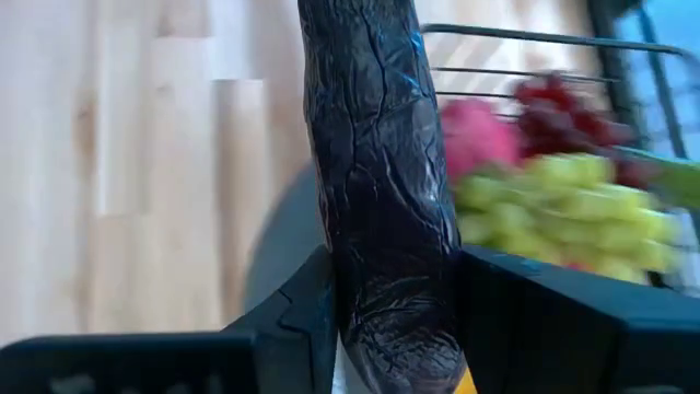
Out of the pod at column 361, row 44 and the point at column 511, row 250, which one is the farther away?

the point at column 511, row 250

Out of the point at column 351, row 268 and the point at column 493, row 80, which one is the farther away?

the point at column 493, row 80

depth from camera for the point at column 407, row 188
Say it as you would aloud.

eight centimetres

Tell me if the point at column 428, row 174 is beyond 6 centimetres from the camera. (yes/no)

yes

I want to know how far the point at column 335, row 59 is from the point at column 388, row 333. Say it as you would aloud.

six centimetres

Can you estimate how far the pod at column 361, row 44 is from the point at column 511, row 250? Say it as you would aloud.

sixteen centimetres

